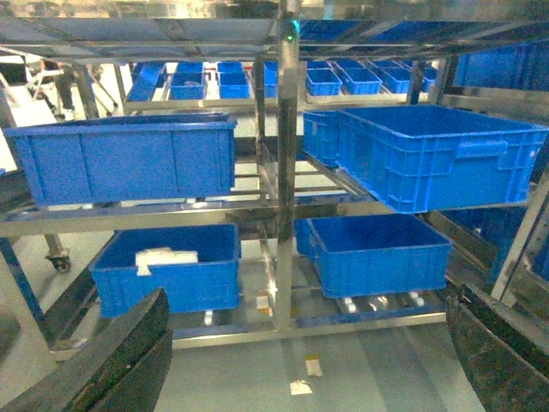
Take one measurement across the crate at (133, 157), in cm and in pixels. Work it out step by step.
True size ≈ 45.4 cm
Edge pixels: (22, 164), (233, 152)
Size in the image = sqrt((233 - 22)^2 + (164 - 152)^2) = 211 px
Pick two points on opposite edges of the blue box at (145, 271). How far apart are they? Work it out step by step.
True size ≈ 41.2 cm
Edge pixels: (92, 275), (238, 266)
Size in the image = sqrt((238 - 92)^2 + (275 - 266)^2) = 146 px
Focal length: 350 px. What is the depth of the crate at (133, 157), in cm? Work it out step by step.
Depth = focal length * true size / size in the image = 350 * 45.4 / 211 = 75.3 cm
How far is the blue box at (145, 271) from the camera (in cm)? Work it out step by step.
Depth = focal length * true size / size in the image = 350 * 41.2 / 146 = 98.8 cm
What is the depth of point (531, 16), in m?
0.65
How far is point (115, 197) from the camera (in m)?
0.80
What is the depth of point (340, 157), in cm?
103.8
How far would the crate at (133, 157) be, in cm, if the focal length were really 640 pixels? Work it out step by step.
Depth = focal length * true size / size in the image = 640 * 45.4 / 211 = 137.7 cm
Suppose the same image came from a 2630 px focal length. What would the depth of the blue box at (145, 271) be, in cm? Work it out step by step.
Depth = focal length * true size / size in the image = 2630 * 41.2 / 146 = 742.2 cm
